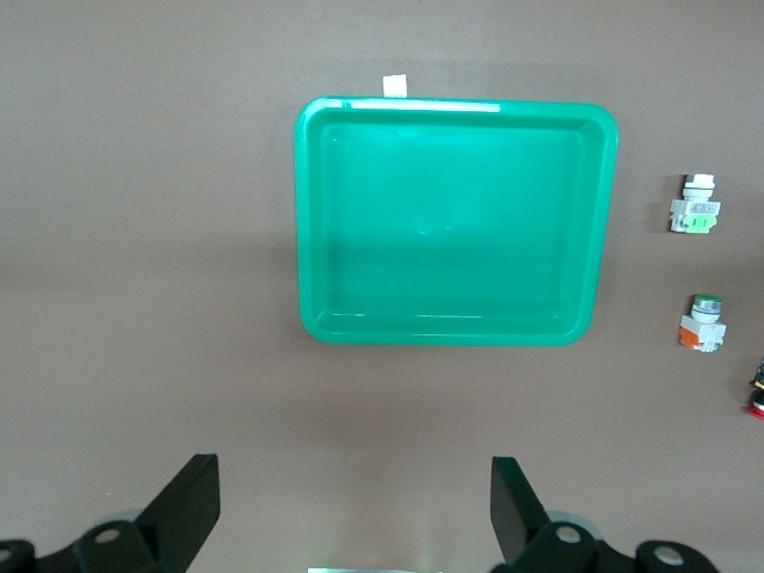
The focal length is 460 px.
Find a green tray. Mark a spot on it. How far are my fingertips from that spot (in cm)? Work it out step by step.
Where the fingertips would meet: pixel (356, 466), depth ~ 16.4 cm
Green tray: pixel (451, 217), depth ~ 51.8 cm
Forward = object depth - fingertip depth = 51.8 - 16.4 = 35.4 cm
Right of the fingertips ~ 8.4 cm
Down from the fingertips ~ -14.5 cm
Distance = sqrt(forward**2 + right**2 + down**2) = sqrt(35.4**2 + 8.4**2 + (-14.5)**2) = 39.2 cm
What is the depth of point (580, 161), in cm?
50.1
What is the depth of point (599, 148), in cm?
47.7
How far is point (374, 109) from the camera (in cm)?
46.2
